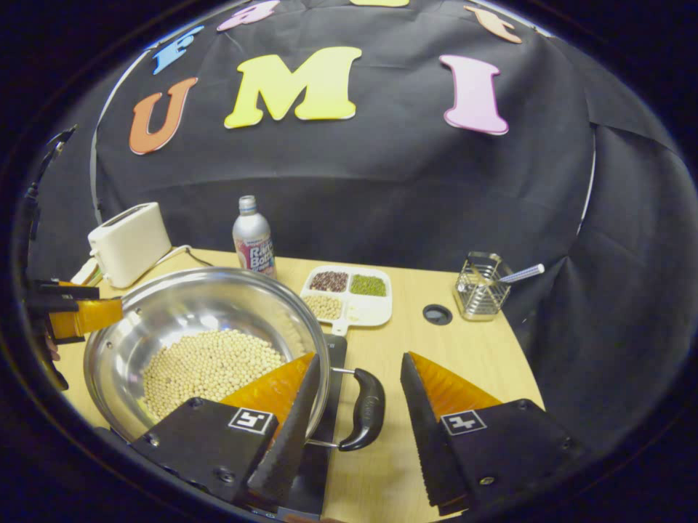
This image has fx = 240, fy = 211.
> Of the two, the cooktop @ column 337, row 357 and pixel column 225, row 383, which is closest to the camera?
Pretty sure it's pixel column 225, row 383.
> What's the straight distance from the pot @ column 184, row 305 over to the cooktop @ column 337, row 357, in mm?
approx 219 millimeters
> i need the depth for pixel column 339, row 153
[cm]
Roughly 52.0 centimeters from the viewpoint.
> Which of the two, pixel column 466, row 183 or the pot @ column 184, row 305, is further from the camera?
Pixel column 466, row 183 is further away.
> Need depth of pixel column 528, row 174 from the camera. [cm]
About 44.3 centimeters.
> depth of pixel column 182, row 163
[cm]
Approximately 52.5 centimeters.
